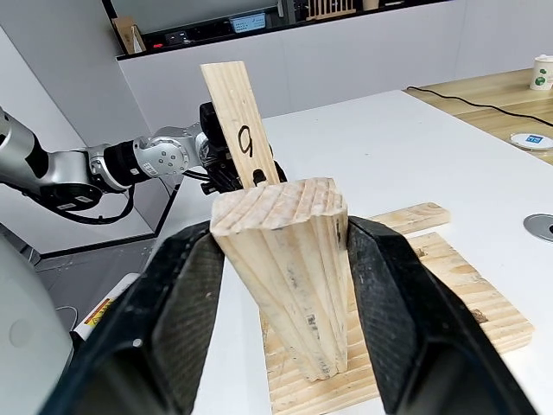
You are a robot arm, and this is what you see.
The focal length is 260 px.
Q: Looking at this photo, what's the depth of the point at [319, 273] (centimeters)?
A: 10.3 cm
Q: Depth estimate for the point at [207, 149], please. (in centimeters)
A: 32.0 cm
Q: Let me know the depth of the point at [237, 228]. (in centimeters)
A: 8.6 cm
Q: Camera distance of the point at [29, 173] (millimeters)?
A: 336 mm
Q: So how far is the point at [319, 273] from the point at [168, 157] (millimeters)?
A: 334 mm
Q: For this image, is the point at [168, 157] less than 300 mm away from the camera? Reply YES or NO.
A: NO
